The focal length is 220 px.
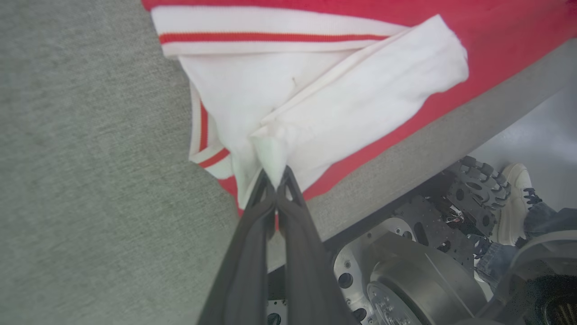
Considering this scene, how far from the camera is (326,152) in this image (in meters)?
0.125

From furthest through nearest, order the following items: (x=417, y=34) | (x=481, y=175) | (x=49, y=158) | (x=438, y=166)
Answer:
(x=481, y=175)
(x=438, y=166)
(x=417, y=34)
(x=49, y=158)

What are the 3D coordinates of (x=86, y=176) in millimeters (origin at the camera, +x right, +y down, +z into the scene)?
(-96, 10, 101)

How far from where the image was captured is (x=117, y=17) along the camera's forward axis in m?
0.101

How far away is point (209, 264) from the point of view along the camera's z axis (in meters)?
0.127

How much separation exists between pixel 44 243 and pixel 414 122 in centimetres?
22.7

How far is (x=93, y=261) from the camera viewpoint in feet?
0.347

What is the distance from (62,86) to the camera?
0.315 feet

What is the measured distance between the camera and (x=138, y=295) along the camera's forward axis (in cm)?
11.6

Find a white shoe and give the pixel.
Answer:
(512, 202)

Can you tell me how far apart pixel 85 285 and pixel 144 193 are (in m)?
0.056

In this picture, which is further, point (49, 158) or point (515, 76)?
point (515, 76)

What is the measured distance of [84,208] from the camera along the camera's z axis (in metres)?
0.102

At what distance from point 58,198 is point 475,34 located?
0.885 ft

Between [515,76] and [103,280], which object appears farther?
[515,76]

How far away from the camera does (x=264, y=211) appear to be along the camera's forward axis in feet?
0.251

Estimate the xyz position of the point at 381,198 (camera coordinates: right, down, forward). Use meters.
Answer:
(0.070, 0.033, 0.167)

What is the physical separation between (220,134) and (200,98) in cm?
2.1
